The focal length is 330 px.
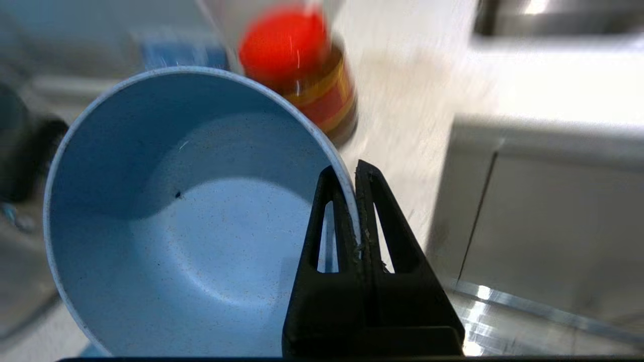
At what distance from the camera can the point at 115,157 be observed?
0.153 m

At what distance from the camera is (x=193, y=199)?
0.176m

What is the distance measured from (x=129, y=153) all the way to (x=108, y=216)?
3.4cm

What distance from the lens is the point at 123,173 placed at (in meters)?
0.160

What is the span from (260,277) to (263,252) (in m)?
0.013

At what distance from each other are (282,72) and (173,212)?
127 mm

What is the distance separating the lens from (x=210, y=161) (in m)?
0.172

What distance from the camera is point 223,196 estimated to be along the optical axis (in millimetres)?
174

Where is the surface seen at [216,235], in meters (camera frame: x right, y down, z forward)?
(-0.057, 0.027, 0.175)

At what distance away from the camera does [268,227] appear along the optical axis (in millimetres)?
170

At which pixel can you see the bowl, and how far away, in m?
(186, 221), 0.177 m

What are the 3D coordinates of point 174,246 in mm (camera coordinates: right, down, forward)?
(-80, 33, 176)

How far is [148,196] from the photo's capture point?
0.564 feet

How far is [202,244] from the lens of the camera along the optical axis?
0.578 feet
